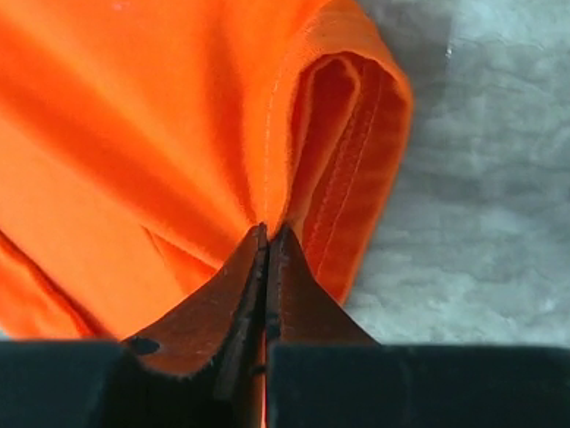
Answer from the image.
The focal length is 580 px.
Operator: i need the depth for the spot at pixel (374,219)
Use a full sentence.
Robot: From the lens, the spot at pixel (374,219) is about 16.8 cm away.
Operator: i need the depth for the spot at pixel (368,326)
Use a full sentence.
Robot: From the lens, the spot at pixel (368,326) is about 19.8 cm away.
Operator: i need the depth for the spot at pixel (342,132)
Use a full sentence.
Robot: From the lens, the spot at pixel (342,132) is about 14.9 cm away.
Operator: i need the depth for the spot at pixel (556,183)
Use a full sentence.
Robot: From the lens, the spot at pixel (556,183) is about 13.8 cm away.
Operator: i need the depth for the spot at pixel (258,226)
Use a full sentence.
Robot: From the lens, the spot at pixel (258,226) is about 14.6 cm away.
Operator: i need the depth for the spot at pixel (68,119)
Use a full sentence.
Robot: From the lens, the spot at pixel (68,119) is about 21.7 cm away.
